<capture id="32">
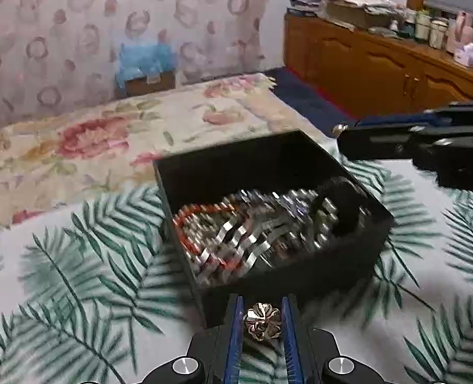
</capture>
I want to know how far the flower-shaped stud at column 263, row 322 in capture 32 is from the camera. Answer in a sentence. Its depth is about 11.9 centimeters.
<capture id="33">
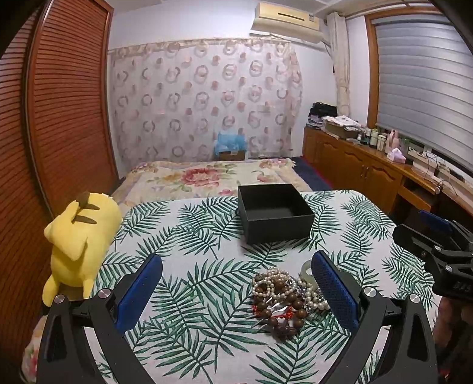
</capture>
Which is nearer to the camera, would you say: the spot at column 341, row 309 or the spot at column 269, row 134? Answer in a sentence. The spot at column 341, row 309 is closest.
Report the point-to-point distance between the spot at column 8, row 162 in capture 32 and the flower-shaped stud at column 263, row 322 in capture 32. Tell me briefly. Looks like 112.7 centimeters.
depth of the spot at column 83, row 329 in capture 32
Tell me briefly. Roughly 18.8 centimeters.
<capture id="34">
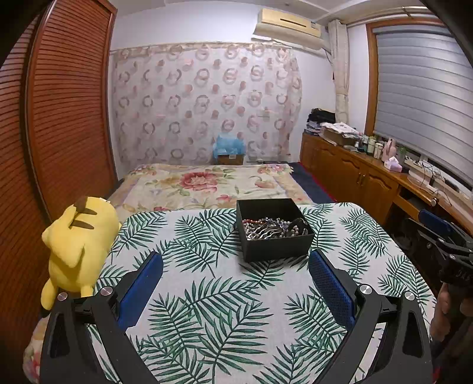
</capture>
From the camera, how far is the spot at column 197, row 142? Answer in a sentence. The spot at column 197, row 142 sits about 205.4 centimeters away.
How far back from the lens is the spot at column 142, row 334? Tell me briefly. Depth: 17.9 centimeters.
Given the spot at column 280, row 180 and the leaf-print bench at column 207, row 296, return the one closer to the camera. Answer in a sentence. The leaf-print bench at column 207, row 296 is nearer.
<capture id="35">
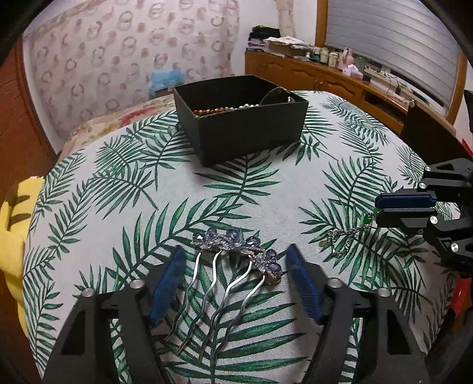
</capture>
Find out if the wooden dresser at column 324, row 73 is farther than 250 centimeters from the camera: nope
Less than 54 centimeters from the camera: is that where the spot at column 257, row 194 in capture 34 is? nope
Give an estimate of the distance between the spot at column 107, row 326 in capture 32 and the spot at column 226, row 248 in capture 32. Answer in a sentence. It comes to 9.9 centimeters.
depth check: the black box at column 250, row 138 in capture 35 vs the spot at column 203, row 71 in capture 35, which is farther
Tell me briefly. Looks like the spot at column 203, row 71 in capture 35.
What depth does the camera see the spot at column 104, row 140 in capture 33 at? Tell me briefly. 100.1 centimeters.
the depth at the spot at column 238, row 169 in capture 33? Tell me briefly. 140.5 centimeters, roughly.
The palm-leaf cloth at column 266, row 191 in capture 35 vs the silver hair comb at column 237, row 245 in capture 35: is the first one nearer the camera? nope
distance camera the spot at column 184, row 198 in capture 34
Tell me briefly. Approximately 103.4 centimeters.
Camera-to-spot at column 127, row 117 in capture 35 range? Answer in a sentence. I'd say 92.1 centimeters.
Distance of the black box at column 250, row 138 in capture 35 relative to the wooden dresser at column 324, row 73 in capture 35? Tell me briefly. Somewhere around 144.6 centimeters.
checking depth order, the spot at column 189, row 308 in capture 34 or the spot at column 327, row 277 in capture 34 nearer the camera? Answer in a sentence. The spot at column 327, row 277 in capture 34 sits closer.
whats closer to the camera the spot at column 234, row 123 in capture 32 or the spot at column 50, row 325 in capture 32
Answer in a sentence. Pretty sure it's the spot at column 50, row 325 in capture 32.
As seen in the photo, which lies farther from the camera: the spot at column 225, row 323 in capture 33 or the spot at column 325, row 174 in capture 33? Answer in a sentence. The farther one is the spot at column 325, row 174 in capture 33.
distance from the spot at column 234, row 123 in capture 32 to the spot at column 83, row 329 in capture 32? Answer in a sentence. It's about 93.8 centimeters.
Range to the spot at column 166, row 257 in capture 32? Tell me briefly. Somewhere near 23.8 centimeters.
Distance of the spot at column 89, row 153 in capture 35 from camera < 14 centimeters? nope
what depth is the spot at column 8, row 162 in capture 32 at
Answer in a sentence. I'd estimate 90.3 centimeters.
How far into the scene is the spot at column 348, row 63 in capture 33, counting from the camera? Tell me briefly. Around 154.6 centimeters.
